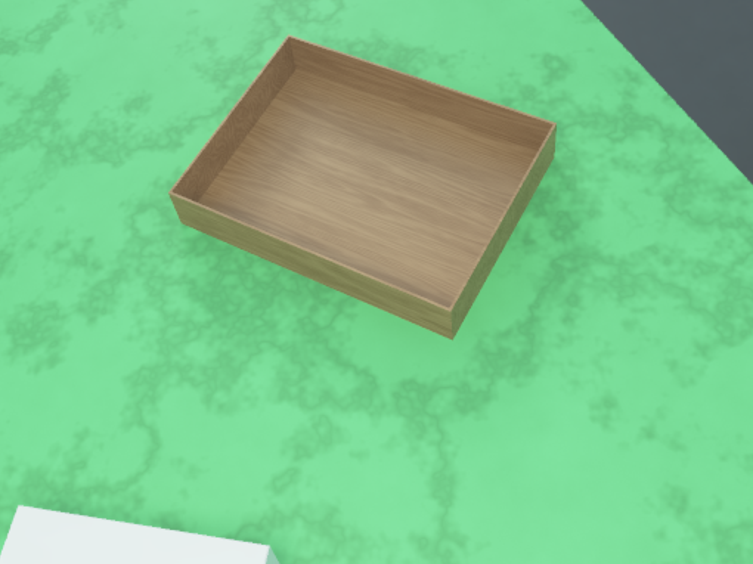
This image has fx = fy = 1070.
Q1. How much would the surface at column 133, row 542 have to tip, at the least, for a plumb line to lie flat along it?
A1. 90 degrees

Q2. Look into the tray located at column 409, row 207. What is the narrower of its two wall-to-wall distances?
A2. 16.0 cm

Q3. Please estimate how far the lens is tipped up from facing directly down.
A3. 32 degrees

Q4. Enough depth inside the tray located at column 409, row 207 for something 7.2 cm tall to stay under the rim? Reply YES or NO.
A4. NO

